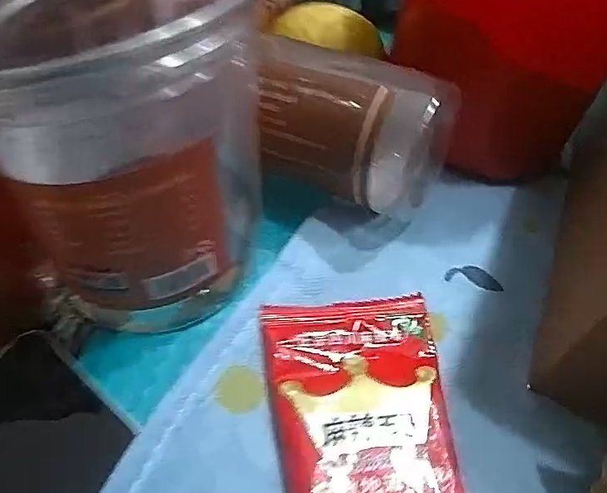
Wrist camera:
the red canister located at (523,1) depth	17cm.
the surface at (344,266)-the surface at (272,350) closer to camera	The surface at (272,350).
line length the red canister located at (523,1) to the surface at (205,404)	19cm.
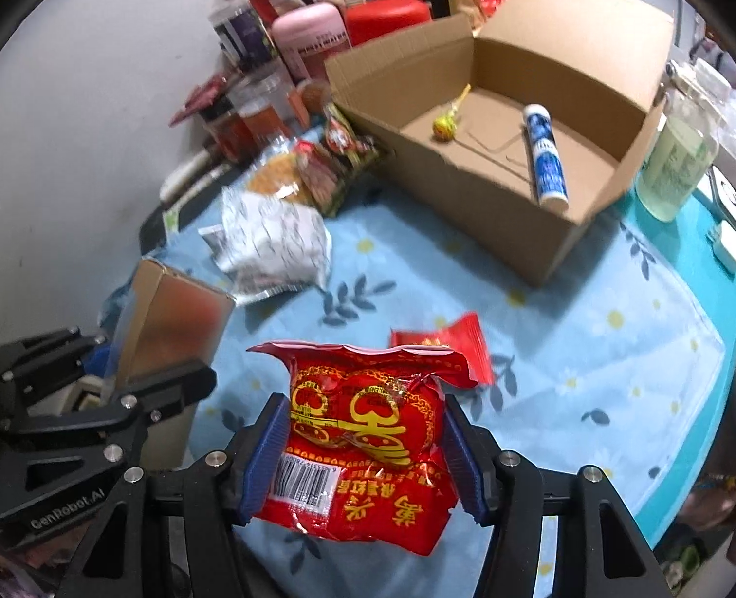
the surface at (309,531) depth	9cm.
the surface at (207,218)-the worktop located at (588,327) closer to camera	The worktop located at (588,327).
line length the worktop located at (588,327) to the open cardboard box located at (467,181)	14cm.
